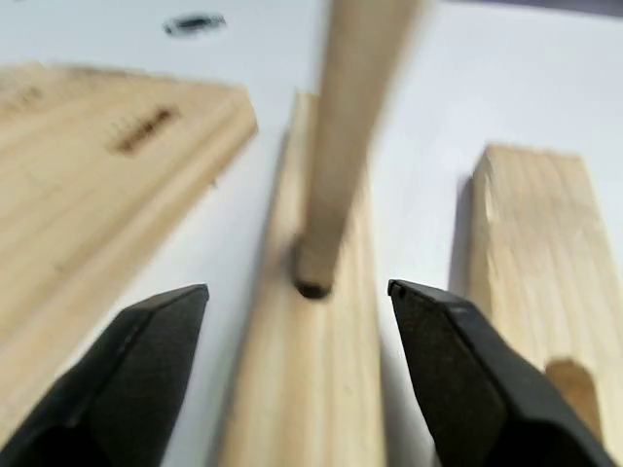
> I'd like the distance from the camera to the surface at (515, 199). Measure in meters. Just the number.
0.127
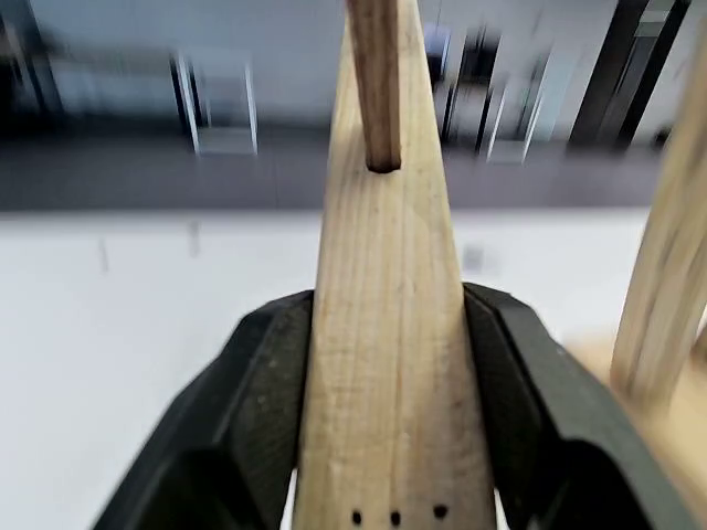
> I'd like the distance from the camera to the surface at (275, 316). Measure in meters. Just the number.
0.071
